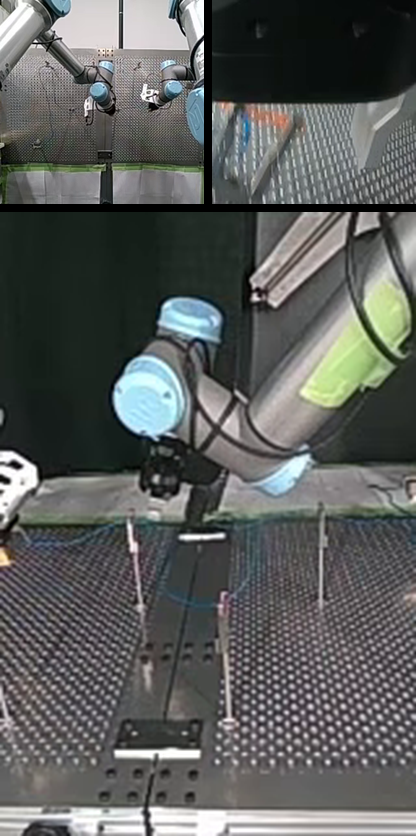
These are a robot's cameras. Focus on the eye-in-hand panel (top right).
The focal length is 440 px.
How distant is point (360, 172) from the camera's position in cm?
55.0

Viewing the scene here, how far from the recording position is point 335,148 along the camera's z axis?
578 mm

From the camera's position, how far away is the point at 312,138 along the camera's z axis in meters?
0.571

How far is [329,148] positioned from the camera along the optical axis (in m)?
0.571

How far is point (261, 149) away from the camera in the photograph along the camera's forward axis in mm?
487

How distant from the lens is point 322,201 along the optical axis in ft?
1.522

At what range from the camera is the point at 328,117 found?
25.42 inches

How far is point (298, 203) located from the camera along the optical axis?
1.440 feet

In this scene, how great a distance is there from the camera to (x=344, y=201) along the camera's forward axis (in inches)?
18.98
